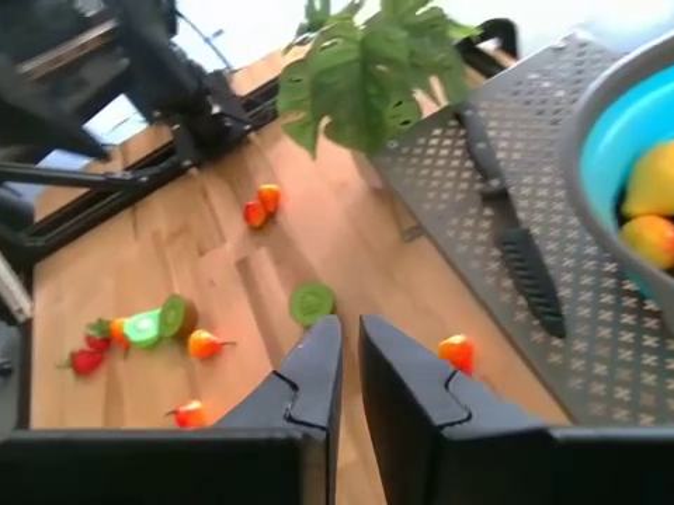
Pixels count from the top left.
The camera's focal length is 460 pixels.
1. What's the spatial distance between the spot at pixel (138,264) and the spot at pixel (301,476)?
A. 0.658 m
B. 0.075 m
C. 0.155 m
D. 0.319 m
A
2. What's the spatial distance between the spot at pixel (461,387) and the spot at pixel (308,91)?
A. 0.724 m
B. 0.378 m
B
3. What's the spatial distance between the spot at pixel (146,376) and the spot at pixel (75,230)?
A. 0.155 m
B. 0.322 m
B
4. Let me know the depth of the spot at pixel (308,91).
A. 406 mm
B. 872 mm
A
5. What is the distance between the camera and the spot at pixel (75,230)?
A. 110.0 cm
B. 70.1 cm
B
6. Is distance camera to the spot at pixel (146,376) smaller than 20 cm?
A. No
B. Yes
A
